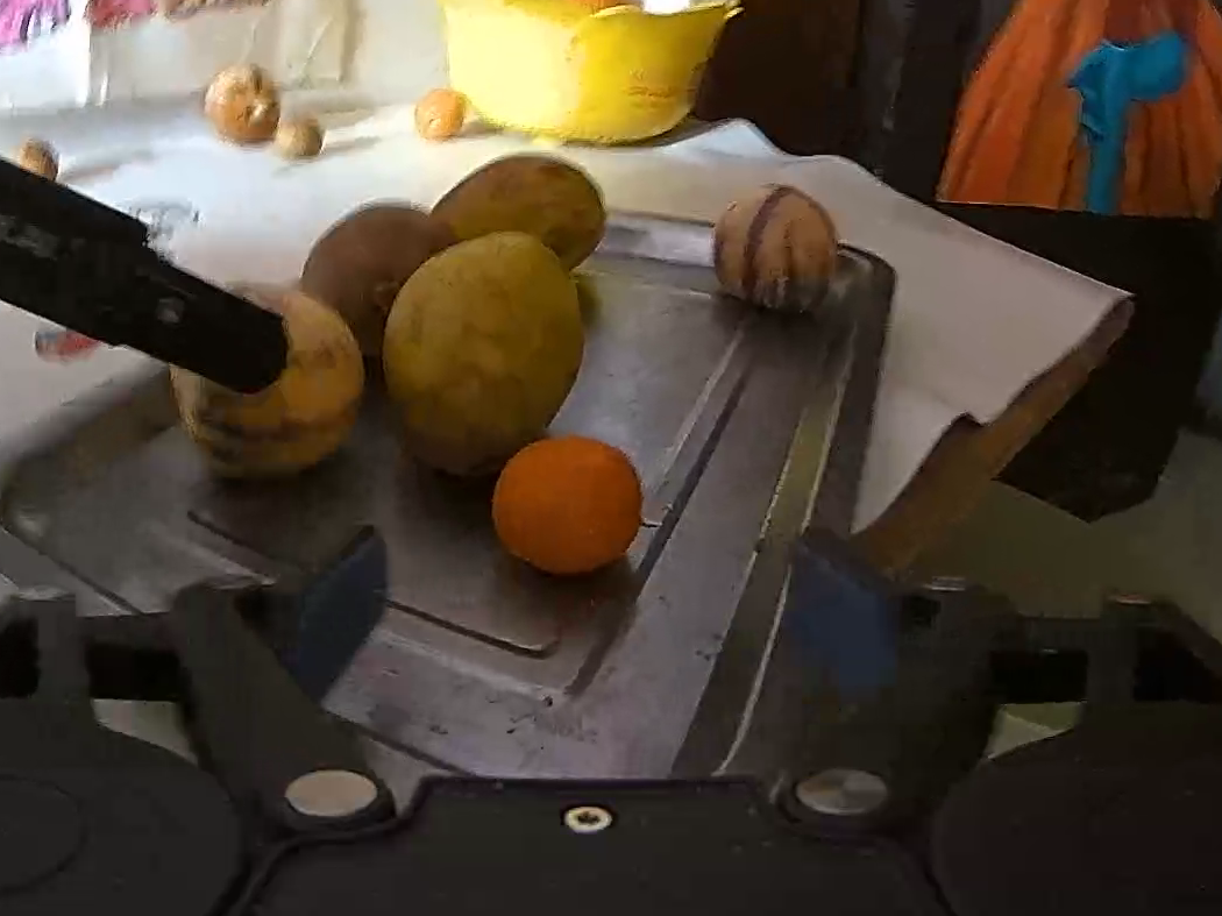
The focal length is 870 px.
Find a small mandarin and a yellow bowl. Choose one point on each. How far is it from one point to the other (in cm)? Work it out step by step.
Small mandarin: at (566, 503), depth: about 18.2 cm
Yellow bowl: at (590, 65), depth: about 50.8 cm
Difference in the image plane: about 19.7 cm
Depth difference = 50.8 - 18.2 = 32.6 cm
Straight-line distance = sqrt(difference in the image plane^2 + depth difference^2) = sqrt(19.7^2 + 32.6^2) = 38.1 cm
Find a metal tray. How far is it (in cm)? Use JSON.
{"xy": [810, 461], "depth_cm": 22.0}
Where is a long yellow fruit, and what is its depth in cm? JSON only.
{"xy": [480, 352], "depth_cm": 21.2}
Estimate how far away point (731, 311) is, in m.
0.334
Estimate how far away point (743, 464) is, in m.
0.237
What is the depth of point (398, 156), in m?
0.517
